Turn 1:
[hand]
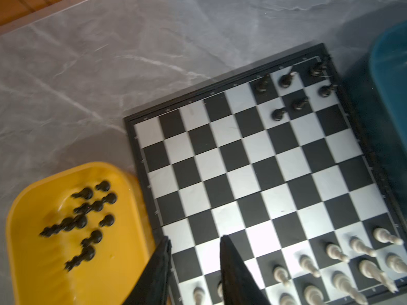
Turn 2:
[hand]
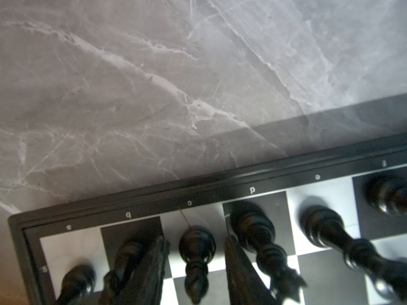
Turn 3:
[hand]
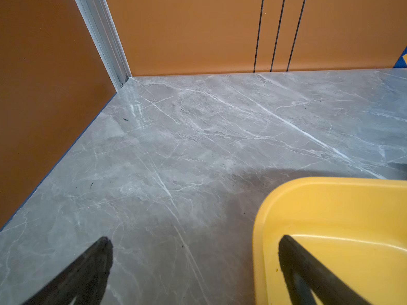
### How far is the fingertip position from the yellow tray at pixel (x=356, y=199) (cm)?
12.1 cm

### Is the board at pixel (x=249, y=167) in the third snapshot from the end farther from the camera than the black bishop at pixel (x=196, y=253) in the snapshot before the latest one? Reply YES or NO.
YES

